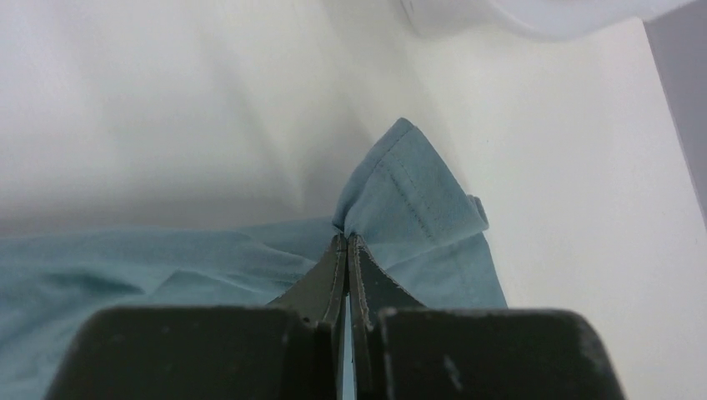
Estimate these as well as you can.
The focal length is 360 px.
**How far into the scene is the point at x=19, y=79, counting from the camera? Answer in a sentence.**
From the lens, the point at x=19, y=79 is about 6.7 inches away.

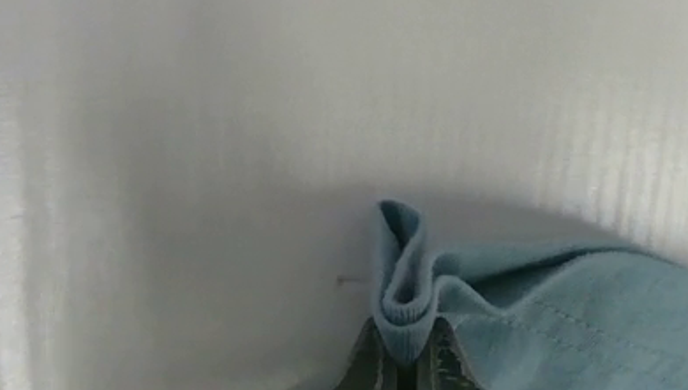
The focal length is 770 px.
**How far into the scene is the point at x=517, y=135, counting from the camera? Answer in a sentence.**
From the lens, the point at x=517, y=135 is about 5.6 inches away.

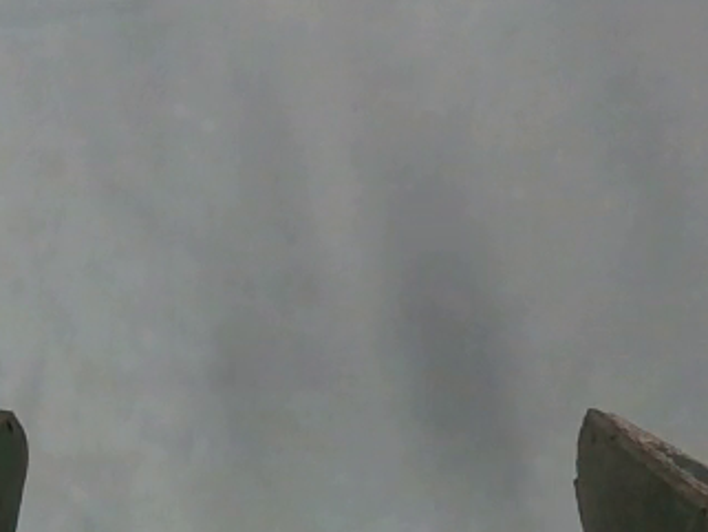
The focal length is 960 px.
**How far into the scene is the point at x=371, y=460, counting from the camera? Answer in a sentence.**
From the lens, the point at x=371, y=460 is about 8.9 inches away.

